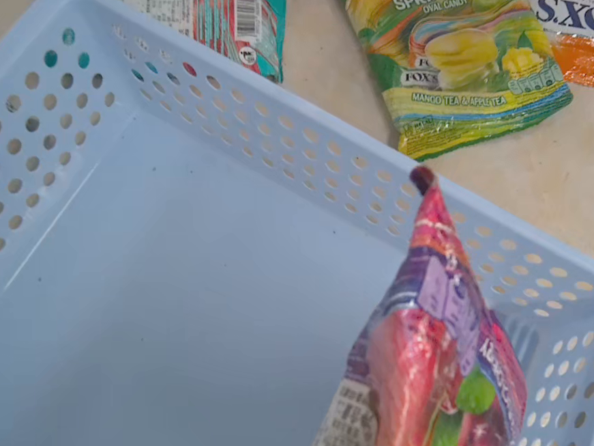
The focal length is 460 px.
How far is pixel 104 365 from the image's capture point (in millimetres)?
266

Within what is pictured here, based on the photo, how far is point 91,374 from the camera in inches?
10.39

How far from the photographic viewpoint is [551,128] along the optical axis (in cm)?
32.8

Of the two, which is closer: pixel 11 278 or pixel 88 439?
pixel 88 439

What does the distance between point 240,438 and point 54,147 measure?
0.597 feet

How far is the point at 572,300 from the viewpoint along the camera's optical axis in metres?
0.228

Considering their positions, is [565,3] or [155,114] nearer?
[155,114]

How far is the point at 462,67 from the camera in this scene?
1.052 ft

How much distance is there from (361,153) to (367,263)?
8.0 centimetres

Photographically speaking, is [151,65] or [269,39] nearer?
[151,65]

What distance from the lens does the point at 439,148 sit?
12.47 inches

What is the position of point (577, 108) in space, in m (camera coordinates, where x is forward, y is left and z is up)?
(0.333, -0.212, 0.079)

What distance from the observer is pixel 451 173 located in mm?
315

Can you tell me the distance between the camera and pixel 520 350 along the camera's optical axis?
0.265 m

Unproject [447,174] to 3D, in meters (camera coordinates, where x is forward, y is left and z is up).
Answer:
(0.314, -0.106, 0.030)

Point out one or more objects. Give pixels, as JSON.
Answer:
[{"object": "purple bag", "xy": [424, 429]}]

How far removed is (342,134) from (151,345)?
0.155m

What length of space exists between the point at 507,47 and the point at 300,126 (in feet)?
0.600
